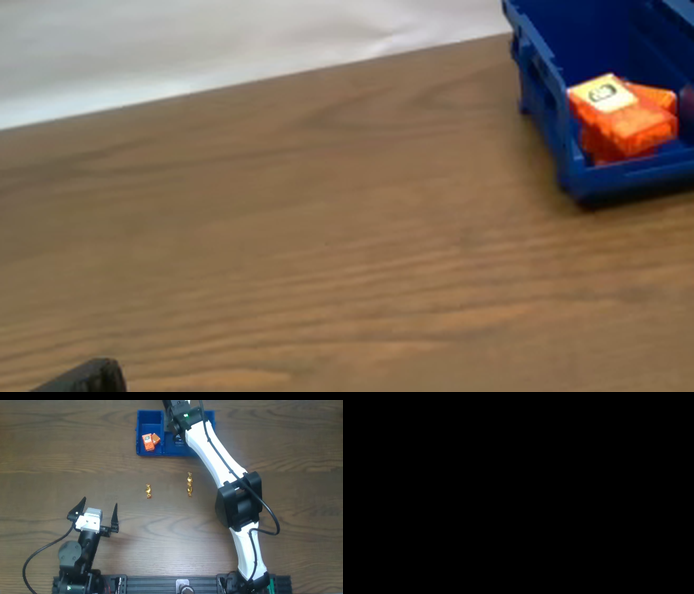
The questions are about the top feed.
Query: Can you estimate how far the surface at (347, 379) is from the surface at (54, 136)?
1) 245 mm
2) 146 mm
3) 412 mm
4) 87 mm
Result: 3)
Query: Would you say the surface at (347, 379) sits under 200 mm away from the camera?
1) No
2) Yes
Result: 1)
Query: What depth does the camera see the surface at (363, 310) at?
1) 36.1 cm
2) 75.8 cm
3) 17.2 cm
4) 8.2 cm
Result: 1)
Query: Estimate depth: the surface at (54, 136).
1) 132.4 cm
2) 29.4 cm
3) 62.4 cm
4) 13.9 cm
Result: 3)
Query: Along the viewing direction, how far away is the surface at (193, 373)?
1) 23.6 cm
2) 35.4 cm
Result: 2)
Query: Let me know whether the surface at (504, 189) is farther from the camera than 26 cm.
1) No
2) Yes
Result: 2)
